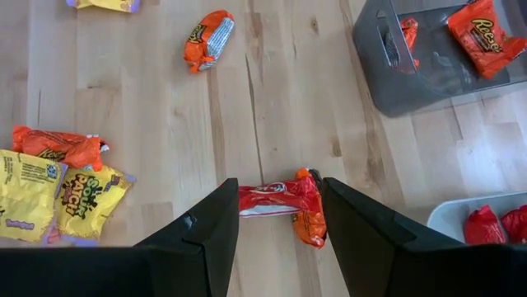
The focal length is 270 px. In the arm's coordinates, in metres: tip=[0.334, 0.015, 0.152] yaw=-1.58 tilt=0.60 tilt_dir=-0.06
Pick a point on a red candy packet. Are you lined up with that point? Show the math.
Red candy packet: pixel (483, 233)
Where the gripper would land if lowered straight down: (267, 202)
Error right in the picture ~ 0.211 m
Error up in the picture ~ -0.027 m
Picture right, in the arm's axes = (cos(yaw), sin(yaw)) = (cos(-1.58), sin(-1.58)) = (-0.009, -1.000)
Picture up, in the arm's axes = (-sin(yaw), cos(yaw)) = (1.000, -0.009)
Move = error right * picture right + error up * picture up = 0.211 * (-0.009, -1.000) + (-0.027) * (1.000, -0.009) = (-0.029, -0.211) m
New position = tip + move = (0.334, 0.015) + (-0.029, -0.211) = (0.305, -0.196) m
Distance to move = sqrt((-0.029)**2 + (-0.211)**2) = 0.213 m
Lined up (within 0.02 m)? 0.213 >= 0.02, so no
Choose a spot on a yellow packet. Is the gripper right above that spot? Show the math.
Yellow packet: pixel (31, 174)
Where the gripper would land if lowered straight down: (267, 202)
Error right in the picture ~ -0.211 m
Error up in the picture ~ 0.023 m
Picture right, in the arm's axes = (cos(yaw), sin(yaw)) = (cos(-1.58), sin(-1.58)) = (-0.009, -1.000)
Picture up, in the arm's axes = (-sin(yaw), cos(yaw)) = (1.000, -0.009)
Move = error right * picture right + error up * picture up = -0.211 * (-0.009, -1.000) + 0.023 * (1.000, -0.009) = (0.025, 0.211) m
New position = tip + move = (0.334, 0.015) + (0.025, 0.211) = (0.359, 0.226) m
Distance to move = sqrt(0.025**2 + 0.211**2) = 0.212 m
Lined up (within 0.02 m)? 0.212 >= 0.02, so no
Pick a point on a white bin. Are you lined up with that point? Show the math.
White bin: pixel (449, 215)
Where the gripper would land if lowered straight down: (267, 202)
Error right in the picture ~ 0.189 m
Error up in the picture ~ -0.010 m
Picture right, in the arm's axes = (cos(yaw), sin(yaw)) = (cos(-1.58), sin(-1.58)) = (-0.009, -1.000)
Picture up, in the arm's axes = (-sin(yaw), cos(yaw)) = (1.000, -0.009)
Move = error right * picture right + error up * picture up = 0.189 * (-0.009, -1.000) + (-0.010) * (1.000, -0.009) = (-0.012, -0.189) m
New position = tip + move = (0.334, 0.015) + (-0.012, -0.189) = (0.322, -0.174) m
Distance to move = sqrt((-0.012)**2 + (-0.189)**2) = 0.189 m
Lined up (within 0.02 m)? 0.189 >= 0.02, so no
